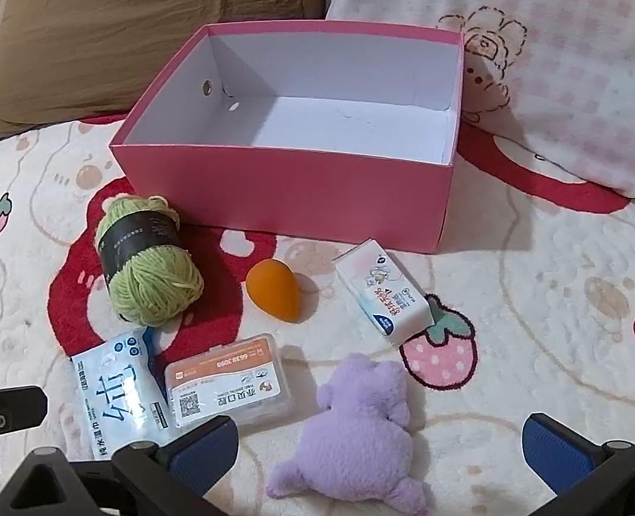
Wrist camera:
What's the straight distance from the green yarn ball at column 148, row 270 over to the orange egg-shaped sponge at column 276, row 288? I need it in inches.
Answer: 4.0in
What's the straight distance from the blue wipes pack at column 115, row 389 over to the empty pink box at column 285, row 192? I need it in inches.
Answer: 8.0in
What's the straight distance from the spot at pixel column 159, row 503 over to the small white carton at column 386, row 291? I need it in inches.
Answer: 11.2in
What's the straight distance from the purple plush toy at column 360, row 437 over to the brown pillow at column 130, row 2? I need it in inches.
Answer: 22.2in
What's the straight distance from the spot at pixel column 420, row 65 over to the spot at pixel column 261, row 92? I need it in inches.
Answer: 7.6in
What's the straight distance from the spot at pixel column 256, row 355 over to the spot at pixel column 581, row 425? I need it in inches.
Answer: 9.6in
